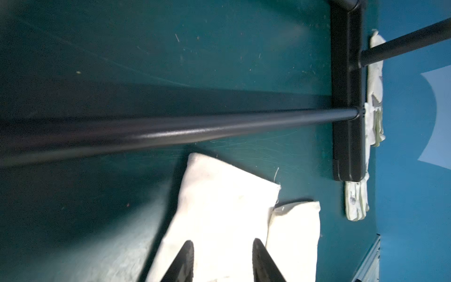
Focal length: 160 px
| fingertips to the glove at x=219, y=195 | 5.8 centimeters |
